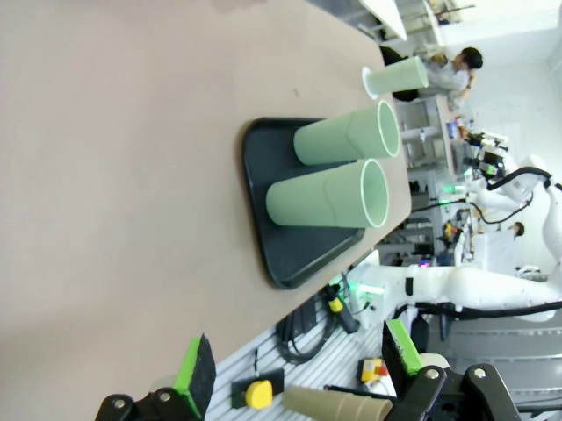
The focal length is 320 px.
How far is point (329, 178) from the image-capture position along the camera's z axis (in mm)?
390

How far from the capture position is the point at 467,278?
737 mm

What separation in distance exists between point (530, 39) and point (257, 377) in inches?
173.40

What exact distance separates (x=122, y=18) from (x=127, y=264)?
0.283 m

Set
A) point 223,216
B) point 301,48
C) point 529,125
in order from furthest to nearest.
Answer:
point 529,125
point 301,48
point 223,216

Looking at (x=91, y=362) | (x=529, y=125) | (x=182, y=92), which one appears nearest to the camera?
(x=91, y=362)

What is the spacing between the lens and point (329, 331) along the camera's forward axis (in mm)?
831

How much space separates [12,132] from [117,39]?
0.160 meters

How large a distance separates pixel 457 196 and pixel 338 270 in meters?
2.022

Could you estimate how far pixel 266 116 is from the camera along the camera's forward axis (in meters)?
0.481

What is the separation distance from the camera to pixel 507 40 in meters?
2.709

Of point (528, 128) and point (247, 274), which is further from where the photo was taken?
point (528, 128)

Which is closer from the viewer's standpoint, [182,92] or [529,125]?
[182,92]

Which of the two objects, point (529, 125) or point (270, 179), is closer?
point (270, 179)

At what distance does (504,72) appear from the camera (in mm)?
3511

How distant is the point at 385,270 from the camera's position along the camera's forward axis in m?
0.949

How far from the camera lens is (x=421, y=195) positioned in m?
2.366

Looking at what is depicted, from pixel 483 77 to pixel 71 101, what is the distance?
16.739 ft

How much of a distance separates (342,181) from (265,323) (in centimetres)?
23.3

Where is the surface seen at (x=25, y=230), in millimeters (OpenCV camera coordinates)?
(-227, 14, 219)

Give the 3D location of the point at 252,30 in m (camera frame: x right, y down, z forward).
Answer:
(-0.047, -0.306, 0.467)

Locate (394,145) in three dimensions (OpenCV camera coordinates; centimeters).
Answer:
(18.0, -11.1, 47.7)

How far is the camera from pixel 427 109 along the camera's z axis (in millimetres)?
4016
